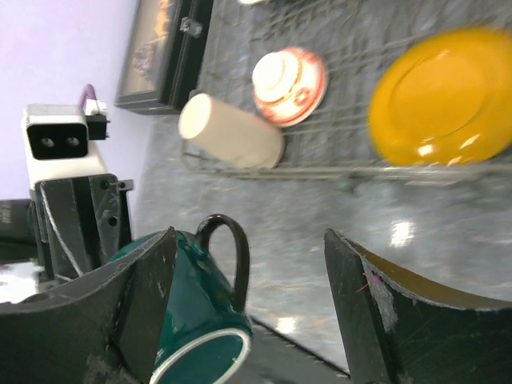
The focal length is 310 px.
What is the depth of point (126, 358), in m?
0.089
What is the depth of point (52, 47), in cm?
69.7
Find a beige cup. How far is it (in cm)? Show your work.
Position in the image: (235, 136)
Edge pixels: (182, 110), (279, 159)
Size in the image = √((279 - 182)² + (159 - 110)²) = 109 px
Physical size ≈ 14.9 cm
Distance from the camera = focal length · physical size / size in the image = 310 · 14.9 / 109 = 42.4 cm
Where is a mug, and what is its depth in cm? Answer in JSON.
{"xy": [206, 334], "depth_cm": 17.9}
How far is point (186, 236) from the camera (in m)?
0.226
